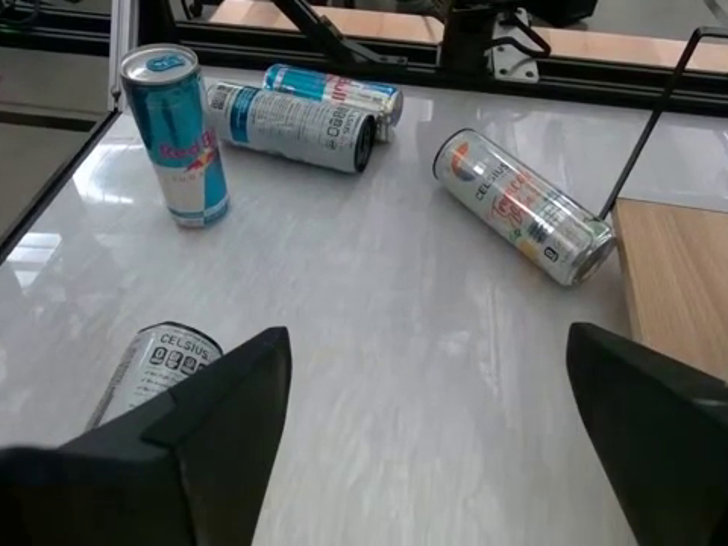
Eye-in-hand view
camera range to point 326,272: 0.394 metres.
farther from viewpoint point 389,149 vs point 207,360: Point 389,149.
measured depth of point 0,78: 2.088 metres.
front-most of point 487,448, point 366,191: Point 487,448.
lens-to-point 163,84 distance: 0.323 metres.
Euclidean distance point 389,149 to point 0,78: 2.325 metres.
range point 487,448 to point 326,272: 0.178 metres.
